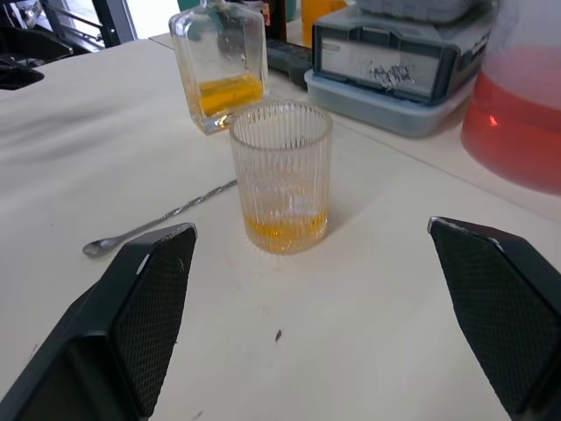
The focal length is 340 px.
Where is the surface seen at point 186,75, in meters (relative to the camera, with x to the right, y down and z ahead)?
(-0.102, -0.145, 0.371)

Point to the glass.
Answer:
(280, 174)

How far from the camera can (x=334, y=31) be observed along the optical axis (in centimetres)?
38.7

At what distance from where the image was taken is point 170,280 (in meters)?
0.081

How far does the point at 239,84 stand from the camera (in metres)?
0.386

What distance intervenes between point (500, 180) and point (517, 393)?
0.301 m

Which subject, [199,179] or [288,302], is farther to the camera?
[199,179]

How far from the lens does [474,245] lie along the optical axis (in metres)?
0.081

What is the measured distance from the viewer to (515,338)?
6.7 cm

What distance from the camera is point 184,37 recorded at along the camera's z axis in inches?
13.52

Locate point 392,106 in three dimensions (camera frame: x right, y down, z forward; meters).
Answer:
(0.118, -0.108, 0.361)

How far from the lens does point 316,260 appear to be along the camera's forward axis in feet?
0.844

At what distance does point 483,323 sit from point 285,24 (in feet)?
1.971

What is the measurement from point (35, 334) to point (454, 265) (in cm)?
24.4

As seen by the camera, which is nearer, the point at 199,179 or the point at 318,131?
the point at 318,131

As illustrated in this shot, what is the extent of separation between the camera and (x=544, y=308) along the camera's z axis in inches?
2.37

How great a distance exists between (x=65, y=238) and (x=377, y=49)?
1.150ft

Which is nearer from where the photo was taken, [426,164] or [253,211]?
[253,211]
